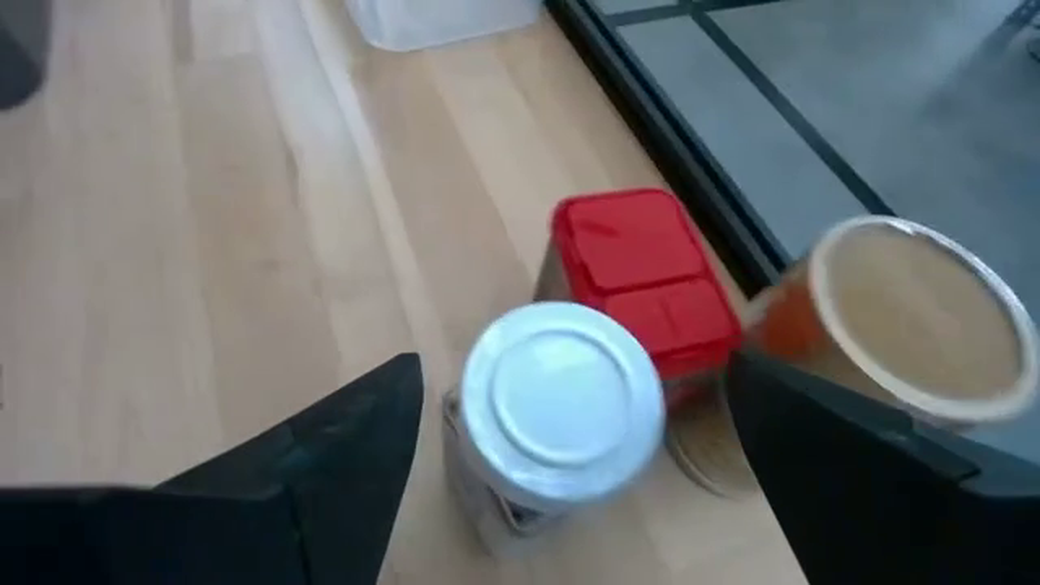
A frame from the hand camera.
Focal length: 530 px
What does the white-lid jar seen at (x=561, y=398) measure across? 44 mm
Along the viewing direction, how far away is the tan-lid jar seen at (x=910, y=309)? 133 mm
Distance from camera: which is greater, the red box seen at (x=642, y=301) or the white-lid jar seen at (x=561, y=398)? the red box
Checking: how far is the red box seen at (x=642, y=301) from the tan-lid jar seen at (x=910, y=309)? 67 mm
